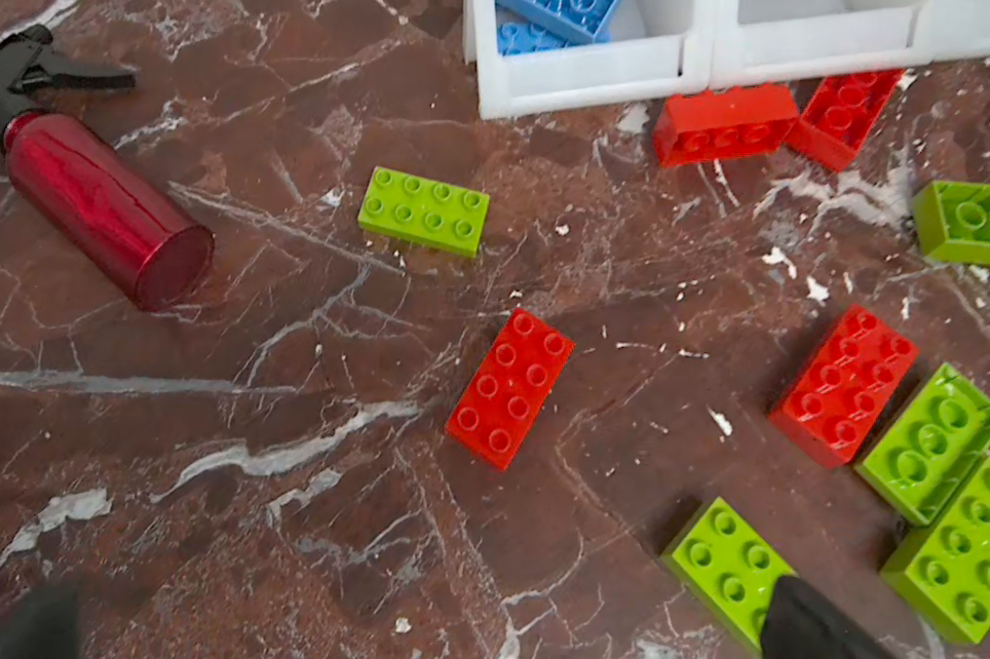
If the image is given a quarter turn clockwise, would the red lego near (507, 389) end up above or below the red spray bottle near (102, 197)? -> below
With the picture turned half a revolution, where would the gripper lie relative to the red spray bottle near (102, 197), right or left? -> left
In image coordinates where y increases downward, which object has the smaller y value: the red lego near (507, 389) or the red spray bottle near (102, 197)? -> the red spray bottle
